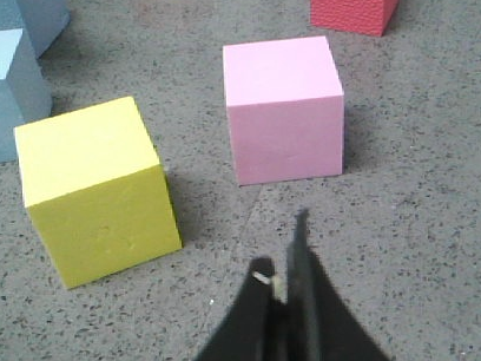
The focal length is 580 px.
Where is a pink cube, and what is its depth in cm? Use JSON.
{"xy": [284, 94], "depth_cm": 30.5}
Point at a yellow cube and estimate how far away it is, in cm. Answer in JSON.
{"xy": [93, 177], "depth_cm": 26.2}
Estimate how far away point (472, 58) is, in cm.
42.7
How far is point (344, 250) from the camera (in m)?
0.300
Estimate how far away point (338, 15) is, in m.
0.458
